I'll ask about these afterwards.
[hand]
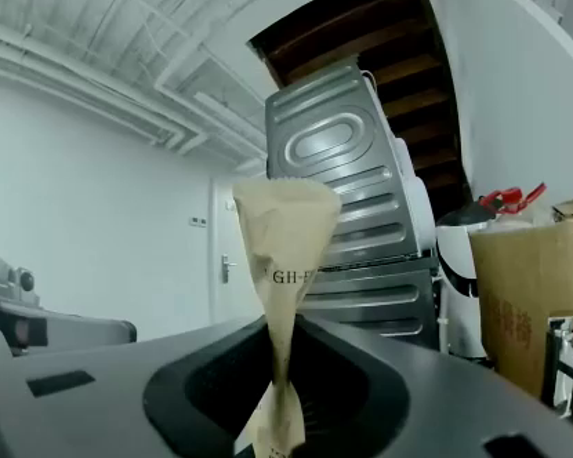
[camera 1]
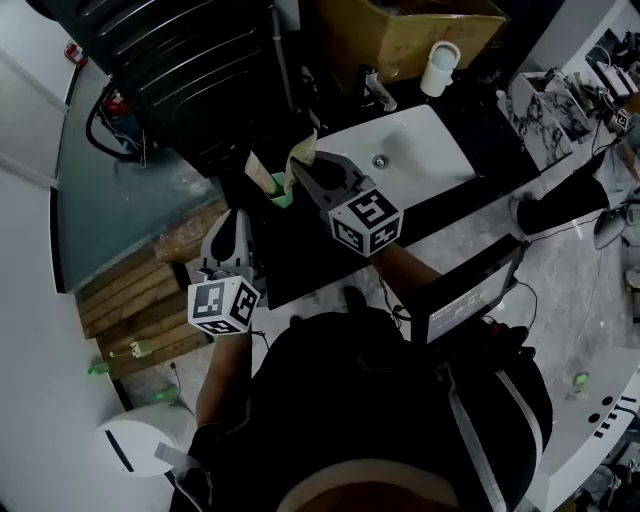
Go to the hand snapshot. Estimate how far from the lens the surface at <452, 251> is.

1.00 m.

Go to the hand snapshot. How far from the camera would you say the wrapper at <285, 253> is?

0.09 m.

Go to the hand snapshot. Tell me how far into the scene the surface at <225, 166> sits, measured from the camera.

2.59 m.

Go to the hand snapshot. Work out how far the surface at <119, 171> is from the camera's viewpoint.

1.48 m.

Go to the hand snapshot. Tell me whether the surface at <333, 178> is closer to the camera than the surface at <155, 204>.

Yes.

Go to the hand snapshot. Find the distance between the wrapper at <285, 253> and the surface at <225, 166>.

2.76 m.

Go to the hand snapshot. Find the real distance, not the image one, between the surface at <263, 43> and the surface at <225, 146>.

1.35 m.

